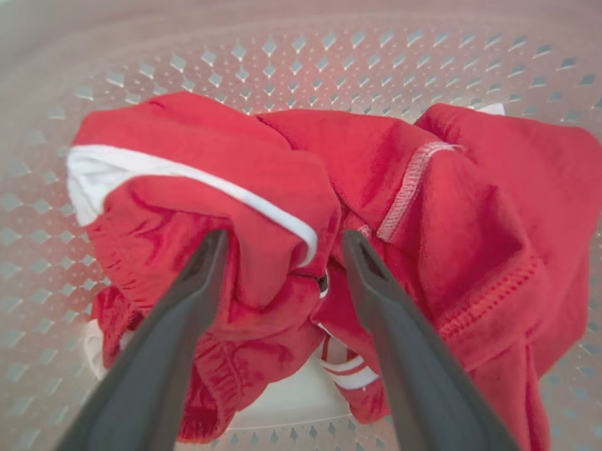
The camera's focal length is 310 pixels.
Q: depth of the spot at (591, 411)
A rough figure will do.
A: Its depth is about 15 cm.
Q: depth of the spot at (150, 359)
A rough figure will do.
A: Its depth is about 6 cm.
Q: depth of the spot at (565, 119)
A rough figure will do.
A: Its depth is about 15 cm.
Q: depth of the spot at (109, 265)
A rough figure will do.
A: Its depth is about 11 cm.
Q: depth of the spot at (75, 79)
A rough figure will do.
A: Its depth is about 10 cm.
